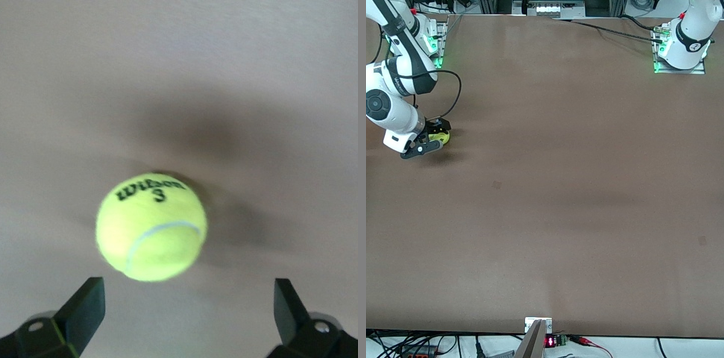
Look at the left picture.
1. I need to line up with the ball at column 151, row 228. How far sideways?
left 19 millimeters
